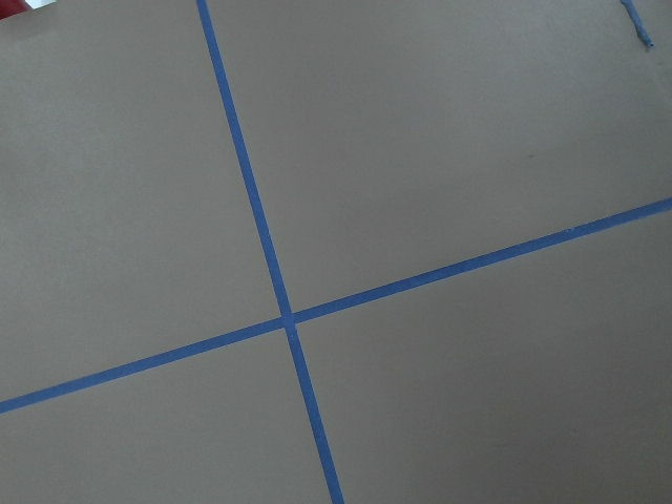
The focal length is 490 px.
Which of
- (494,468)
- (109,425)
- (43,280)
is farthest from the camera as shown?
(43,280)

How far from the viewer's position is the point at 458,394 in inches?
16.66

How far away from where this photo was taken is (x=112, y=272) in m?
0.466

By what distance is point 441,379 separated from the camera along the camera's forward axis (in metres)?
0.426

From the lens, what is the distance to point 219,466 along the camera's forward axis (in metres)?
0.428

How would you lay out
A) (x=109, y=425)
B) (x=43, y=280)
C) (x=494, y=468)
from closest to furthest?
1. (x=494, y=468)
2. (x=109, y=425)
3. (x=43, y=280)

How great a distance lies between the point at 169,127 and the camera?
48.9 centimetres

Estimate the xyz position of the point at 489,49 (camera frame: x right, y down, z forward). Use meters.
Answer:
(0.150, -0.200, 0.476)

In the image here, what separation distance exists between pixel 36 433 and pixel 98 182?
0.793 ft

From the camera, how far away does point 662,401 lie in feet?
1.341

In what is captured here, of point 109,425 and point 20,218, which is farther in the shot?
point 20,218

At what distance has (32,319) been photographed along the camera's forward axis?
46.4cm

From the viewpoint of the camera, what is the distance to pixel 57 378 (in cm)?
45.2

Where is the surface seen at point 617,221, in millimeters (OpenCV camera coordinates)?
(252, -30, 438)

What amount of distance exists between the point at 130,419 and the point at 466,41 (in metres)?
0.478

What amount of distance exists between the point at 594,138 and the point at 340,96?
24.2cm

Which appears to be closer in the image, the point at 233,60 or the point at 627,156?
the point at 627,156

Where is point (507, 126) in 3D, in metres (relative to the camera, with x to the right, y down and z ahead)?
(0.162, -0.121, 0.461)

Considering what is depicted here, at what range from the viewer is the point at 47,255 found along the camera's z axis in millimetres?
474

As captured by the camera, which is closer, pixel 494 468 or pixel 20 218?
pixel 494 468

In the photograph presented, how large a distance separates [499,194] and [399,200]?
9.1 centimetres

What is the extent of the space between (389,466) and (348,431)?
0.045m

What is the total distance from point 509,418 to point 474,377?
1.74 inches
